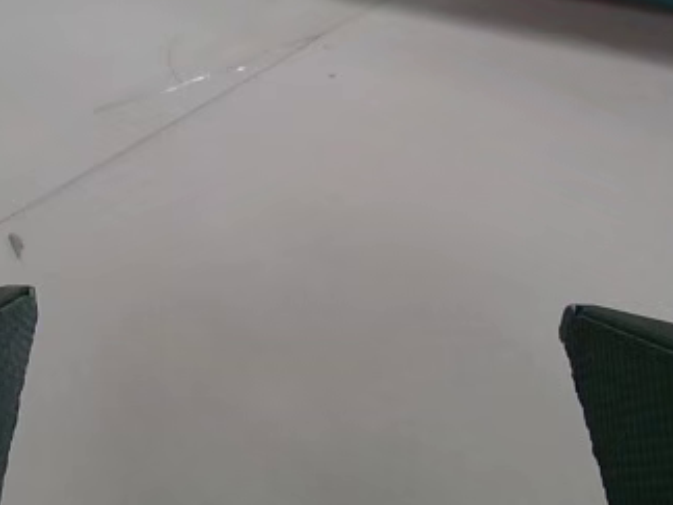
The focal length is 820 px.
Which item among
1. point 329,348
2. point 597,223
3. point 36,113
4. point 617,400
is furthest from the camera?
point 36,113

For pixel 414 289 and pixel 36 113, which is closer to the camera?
pixel 414 289

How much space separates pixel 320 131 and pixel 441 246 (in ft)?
0.21

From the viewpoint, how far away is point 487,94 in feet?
0.93

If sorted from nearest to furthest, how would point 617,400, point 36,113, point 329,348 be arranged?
point 617,400 → point 329,348 → point 36,113

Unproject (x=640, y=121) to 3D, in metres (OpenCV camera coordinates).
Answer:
(0.094, -0.041, 0.271)

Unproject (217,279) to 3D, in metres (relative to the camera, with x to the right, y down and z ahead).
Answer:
(-0.032, 0.007, 0.213)

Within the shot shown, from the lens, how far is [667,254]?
22.2 cm

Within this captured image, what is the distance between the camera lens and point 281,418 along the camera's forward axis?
7.08 inches

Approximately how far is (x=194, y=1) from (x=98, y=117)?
94 millimetres

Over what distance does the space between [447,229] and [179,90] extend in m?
0.12

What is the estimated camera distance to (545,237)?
22.7cm

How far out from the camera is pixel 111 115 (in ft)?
0.90

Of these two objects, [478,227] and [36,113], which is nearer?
[478,227]

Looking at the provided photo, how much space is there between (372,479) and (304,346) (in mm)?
39

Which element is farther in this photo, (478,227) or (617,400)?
(478,227)

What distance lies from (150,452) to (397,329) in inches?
2.59

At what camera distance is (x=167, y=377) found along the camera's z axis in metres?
0.19

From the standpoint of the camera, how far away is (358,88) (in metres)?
0.29

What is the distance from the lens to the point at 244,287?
21.1 cm

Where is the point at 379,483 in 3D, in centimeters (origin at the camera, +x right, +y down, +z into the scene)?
(0.8, 4.7, 16.8)

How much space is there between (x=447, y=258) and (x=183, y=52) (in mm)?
146

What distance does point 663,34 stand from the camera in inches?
12.42
